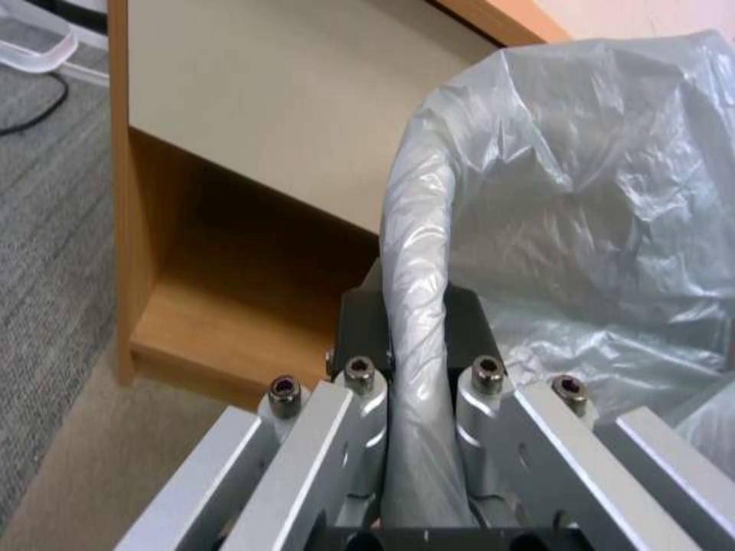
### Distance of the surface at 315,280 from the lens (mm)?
approximately 578 millimeters

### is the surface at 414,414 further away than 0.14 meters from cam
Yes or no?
no

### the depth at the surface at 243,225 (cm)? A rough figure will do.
approximately 58 centimeters

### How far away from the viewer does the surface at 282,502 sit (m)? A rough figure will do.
approximately 0.06 meters

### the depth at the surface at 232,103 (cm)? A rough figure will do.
approximately 28 centimeters

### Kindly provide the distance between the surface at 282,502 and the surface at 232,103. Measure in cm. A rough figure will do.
approximately 27 centimeters

